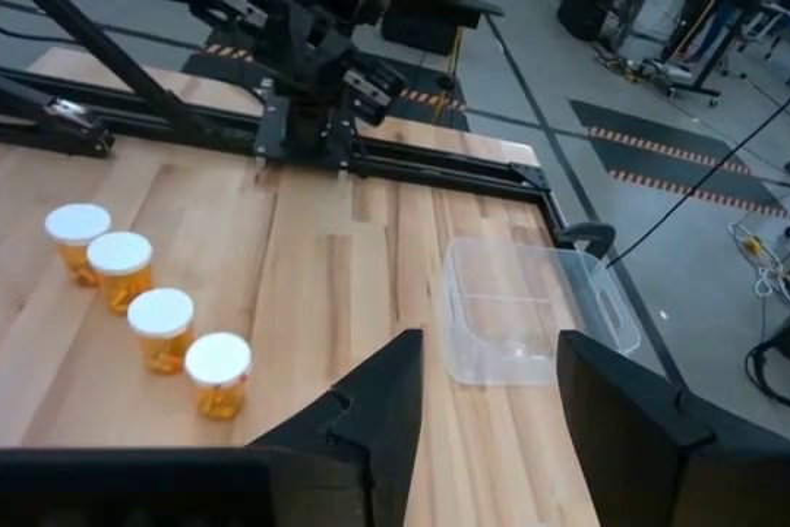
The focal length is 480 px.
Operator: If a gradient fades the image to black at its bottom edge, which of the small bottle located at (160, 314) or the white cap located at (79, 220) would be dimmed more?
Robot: The small bottle
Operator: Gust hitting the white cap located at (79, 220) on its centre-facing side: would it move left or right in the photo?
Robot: Left
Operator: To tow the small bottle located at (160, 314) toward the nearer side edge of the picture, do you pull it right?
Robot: No
